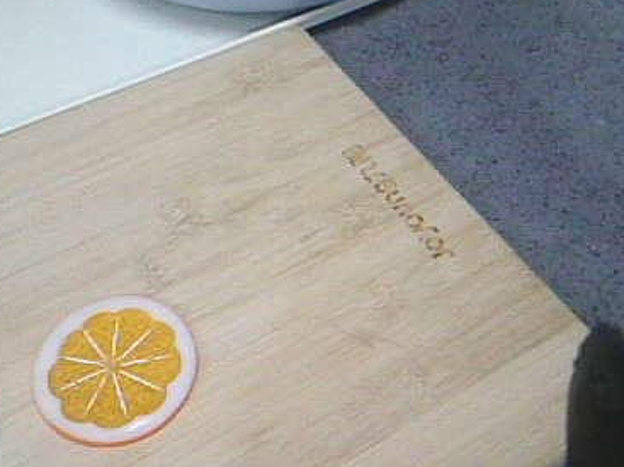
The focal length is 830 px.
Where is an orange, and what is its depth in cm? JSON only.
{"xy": [118, 362], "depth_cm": 30.0}
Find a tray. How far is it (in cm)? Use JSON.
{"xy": [38, 33], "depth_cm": 43.6}
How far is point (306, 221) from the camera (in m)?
0.345
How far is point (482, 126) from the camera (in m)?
0.394
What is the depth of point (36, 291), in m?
0.322
